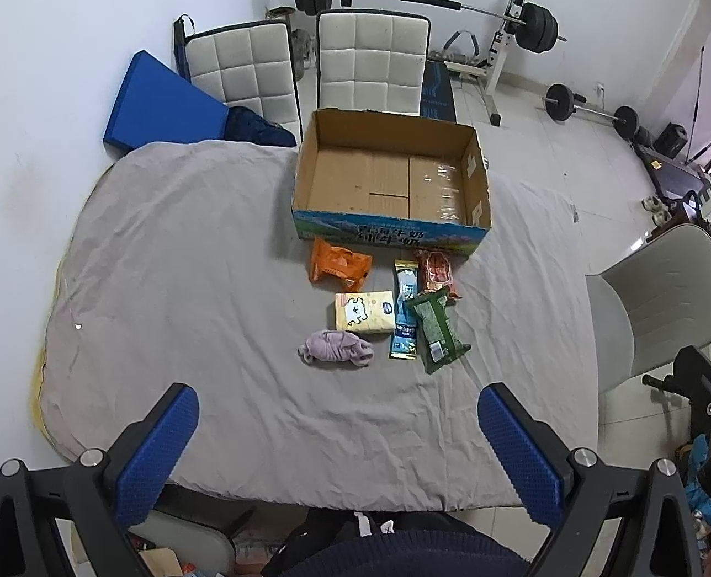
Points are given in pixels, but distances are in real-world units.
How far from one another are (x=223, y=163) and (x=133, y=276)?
29.9 centimetres

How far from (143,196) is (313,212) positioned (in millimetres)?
408

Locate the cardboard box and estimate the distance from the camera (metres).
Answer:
(391, 176), 0.637 metres

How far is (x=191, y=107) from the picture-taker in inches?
33.17

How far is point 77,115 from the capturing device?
1.617 ft

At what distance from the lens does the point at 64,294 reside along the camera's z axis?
1.613 feet

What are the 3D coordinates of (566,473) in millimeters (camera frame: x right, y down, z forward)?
(55, 48, 66)

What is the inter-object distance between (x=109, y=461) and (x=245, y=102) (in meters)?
1.234

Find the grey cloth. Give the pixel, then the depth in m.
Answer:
(203, 264), 0.549 m

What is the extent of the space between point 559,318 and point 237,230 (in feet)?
1.989

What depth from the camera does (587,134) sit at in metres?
1.856

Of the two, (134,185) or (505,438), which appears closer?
(505,438)

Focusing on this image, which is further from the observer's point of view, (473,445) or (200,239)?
(200,239)

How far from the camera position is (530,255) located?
0.584 meters

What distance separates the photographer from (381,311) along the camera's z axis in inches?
19.39

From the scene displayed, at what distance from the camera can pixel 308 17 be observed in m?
1.547

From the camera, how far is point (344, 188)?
2.040 feet

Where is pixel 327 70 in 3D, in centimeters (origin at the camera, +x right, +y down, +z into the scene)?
(-8.9, -76.4, 101.6)

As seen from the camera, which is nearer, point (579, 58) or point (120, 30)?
point (120, 30)
